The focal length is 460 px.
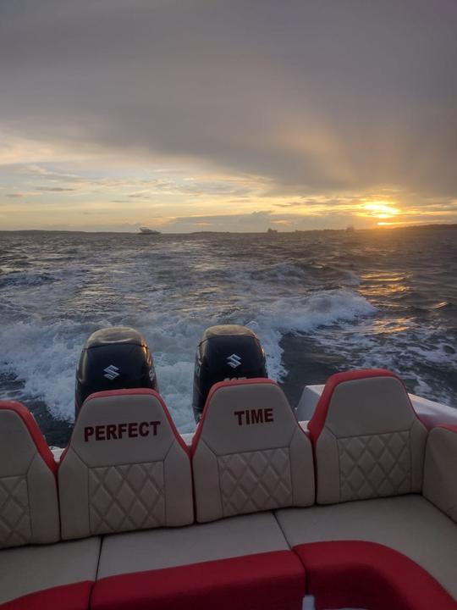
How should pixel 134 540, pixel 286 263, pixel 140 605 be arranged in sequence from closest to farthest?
pixel 140 605
pixel 134 540
pixel 286 263

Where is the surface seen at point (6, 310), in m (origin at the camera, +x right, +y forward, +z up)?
(-5.27, 10.93, -0.13)

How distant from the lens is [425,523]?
2723mm

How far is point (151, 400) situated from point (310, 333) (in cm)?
793

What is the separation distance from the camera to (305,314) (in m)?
11.3

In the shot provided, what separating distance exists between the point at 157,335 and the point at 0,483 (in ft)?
20.5

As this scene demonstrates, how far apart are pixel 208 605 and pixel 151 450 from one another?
32.9 inches

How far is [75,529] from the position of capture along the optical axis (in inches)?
103

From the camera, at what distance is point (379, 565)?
237 cm

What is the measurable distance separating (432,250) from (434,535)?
34393 millimetres

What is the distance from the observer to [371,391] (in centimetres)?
295

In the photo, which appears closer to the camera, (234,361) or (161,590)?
(161,590)

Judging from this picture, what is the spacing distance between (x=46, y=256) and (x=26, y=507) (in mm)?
23391

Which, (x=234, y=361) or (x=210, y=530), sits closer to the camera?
(x=210, y=530)

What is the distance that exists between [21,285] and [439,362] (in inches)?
468

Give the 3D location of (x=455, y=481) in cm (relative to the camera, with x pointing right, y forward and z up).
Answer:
(134, 271, -104)

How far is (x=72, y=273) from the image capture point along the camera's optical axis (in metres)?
16.7

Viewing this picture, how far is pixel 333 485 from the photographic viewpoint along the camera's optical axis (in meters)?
2.89

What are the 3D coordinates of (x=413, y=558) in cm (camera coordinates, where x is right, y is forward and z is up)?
(98, 244, -134)

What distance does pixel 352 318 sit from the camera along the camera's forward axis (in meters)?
11.5

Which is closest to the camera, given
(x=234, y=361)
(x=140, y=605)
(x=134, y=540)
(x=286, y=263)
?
(x=140, y=605)

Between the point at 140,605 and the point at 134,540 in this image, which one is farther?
the point at 134,540

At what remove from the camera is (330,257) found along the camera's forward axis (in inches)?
978
